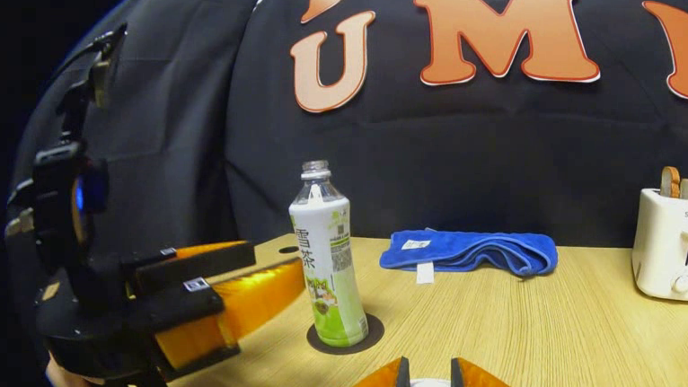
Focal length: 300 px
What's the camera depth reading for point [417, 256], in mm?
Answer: 508
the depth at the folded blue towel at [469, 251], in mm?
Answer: 449
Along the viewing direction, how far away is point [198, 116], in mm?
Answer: 874
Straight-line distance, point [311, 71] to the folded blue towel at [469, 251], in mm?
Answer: 677
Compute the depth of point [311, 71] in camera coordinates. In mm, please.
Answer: 753
